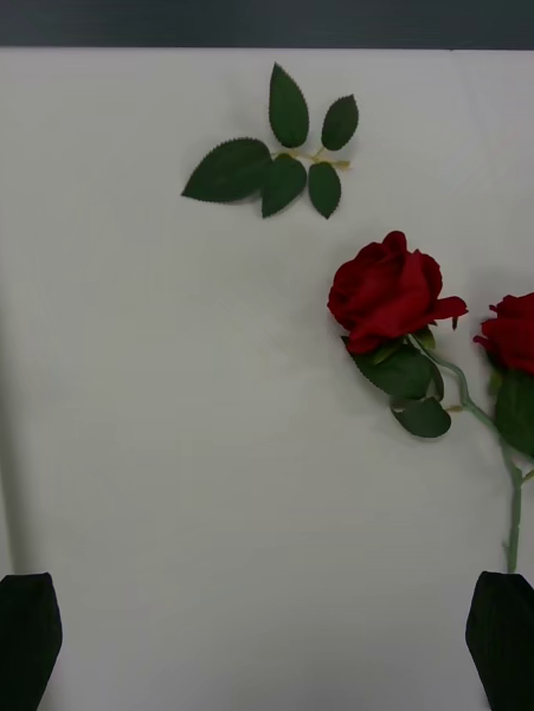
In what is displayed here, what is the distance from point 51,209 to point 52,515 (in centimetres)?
20.9

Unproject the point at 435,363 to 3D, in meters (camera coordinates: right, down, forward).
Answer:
(0.136, 0.007, 0.374)

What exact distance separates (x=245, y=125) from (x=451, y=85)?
216mm

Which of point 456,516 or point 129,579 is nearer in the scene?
point 129,579

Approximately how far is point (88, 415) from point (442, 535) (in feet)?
0.895

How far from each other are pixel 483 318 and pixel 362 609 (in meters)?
0.253

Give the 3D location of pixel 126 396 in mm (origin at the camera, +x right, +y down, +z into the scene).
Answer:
(-96, 28, 315)

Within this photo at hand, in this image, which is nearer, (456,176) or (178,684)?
(178,684)

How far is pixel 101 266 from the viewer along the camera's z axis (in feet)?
1.077

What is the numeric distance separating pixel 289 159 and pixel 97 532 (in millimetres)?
309

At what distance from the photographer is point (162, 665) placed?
0.946ft

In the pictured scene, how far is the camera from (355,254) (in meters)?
0.379

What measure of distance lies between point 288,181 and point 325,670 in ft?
1.175

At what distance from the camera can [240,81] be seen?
38.6cm

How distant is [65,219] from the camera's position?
1.080 feet

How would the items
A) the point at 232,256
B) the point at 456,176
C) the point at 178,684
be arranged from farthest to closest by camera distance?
the point at 456,176, the point at 232,256, the point at 178,684

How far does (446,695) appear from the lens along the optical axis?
327mm

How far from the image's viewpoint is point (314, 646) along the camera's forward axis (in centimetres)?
31.2

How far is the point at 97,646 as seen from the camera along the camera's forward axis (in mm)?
282

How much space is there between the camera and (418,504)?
350 millimetres

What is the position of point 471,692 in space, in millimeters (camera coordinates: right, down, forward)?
(148, 245, 331)

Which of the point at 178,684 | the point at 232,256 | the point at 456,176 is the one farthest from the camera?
the point at 456,176
